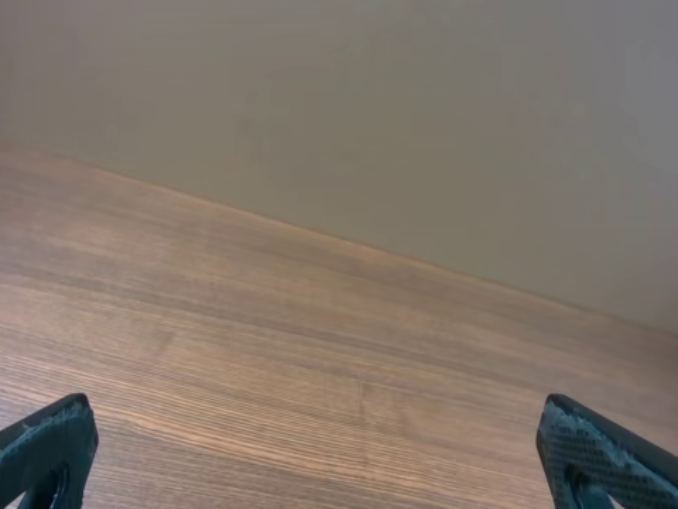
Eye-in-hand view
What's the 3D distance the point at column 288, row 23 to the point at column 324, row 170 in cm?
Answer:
17.5
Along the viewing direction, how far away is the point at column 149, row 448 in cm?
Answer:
27.3
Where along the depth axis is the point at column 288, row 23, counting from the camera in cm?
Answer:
51.4
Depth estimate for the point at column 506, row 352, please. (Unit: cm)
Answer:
50.9
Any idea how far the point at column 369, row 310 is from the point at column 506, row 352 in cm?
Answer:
16.0
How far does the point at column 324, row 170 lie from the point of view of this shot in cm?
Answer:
59.2
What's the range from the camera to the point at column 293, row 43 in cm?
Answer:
52.3
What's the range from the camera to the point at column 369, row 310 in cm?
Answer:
49.4
